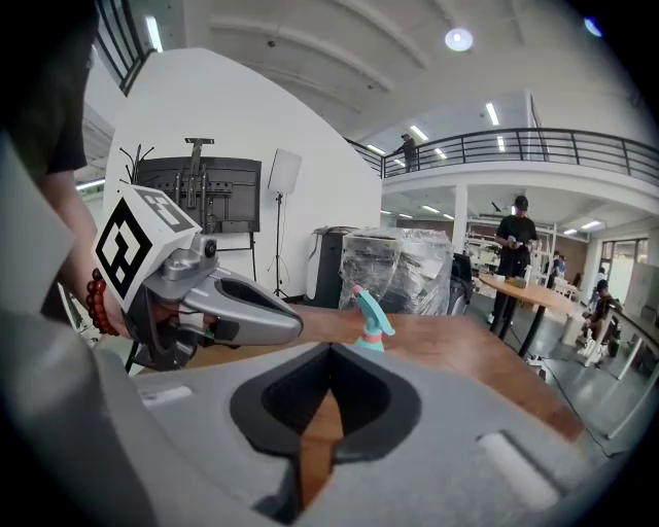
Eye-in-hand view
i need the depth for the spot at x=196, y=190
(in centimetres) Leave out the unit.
90.4
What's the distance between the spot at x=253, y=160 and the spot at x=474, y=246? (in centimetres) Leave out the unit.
417.4
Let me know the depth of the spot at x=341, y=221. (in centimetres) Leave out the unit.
202.7
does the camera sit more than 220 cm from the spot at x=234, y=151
no
